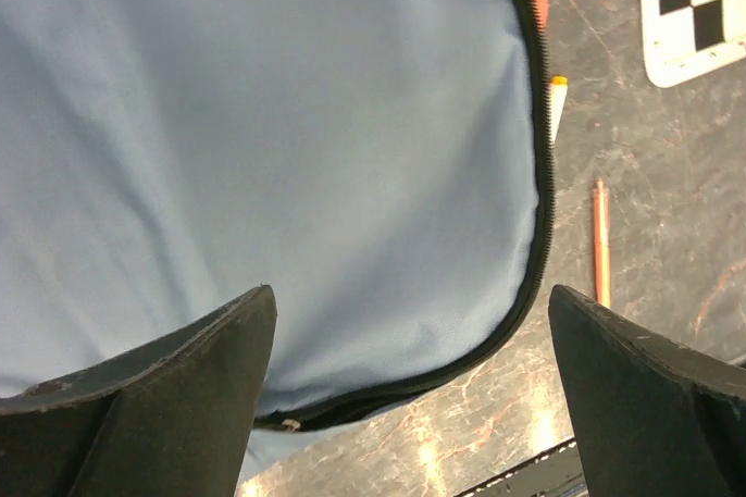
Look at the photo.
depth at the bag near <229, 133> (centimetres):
20.1
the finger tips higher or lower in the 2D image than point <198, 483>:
higher
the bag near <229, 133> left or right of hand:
left
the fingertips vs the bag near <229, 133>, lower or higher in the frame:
lower
